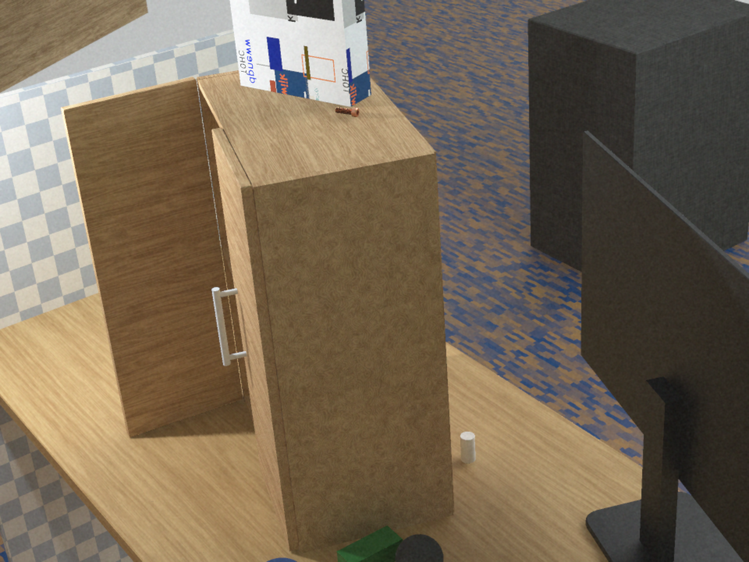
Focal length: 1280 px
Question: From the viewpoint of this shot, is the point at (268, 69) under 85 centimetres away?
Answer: No.

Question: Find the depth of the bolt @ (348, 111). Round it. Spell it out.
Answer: One hundred seventy-two centimetres.

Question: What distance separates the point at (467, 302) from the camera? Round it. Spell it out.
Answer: Four hundred nineteen centimetres.

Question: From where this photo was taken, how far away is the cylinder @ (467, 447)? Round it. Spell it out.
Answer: One hundred ninety-seven centimetres.

